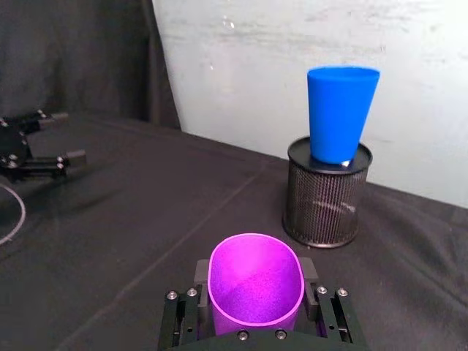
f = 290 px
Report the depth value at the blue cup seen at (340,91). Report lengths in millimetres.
Roughly 237 millimetres.
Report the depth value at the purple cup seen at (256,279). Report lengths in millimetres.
Roughly 174 millimetres.
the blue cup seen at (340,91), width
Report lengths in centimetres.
That'd be about 4.9 centimetres.
